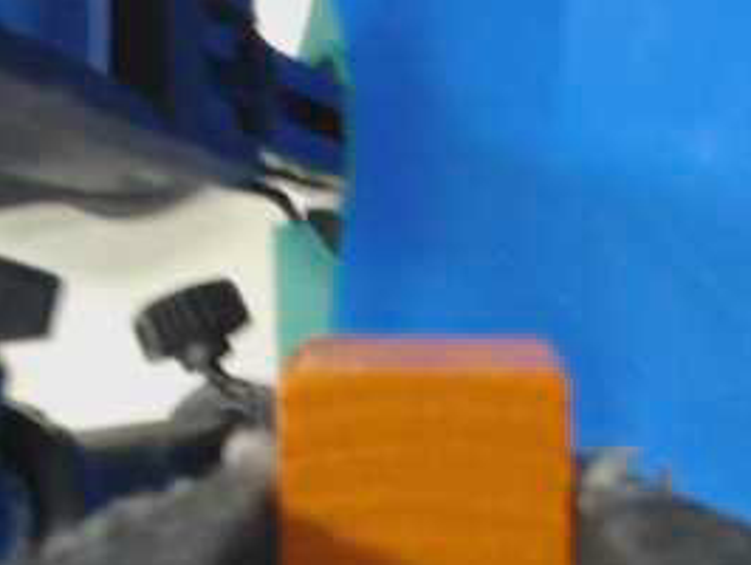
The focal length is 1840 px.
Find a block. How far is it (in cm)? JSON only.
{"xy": [424, 495], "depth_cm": 15.1}
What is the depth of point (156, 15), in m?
0.24
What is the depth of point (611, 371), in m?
0.40
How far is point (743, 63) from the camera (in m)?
0.39
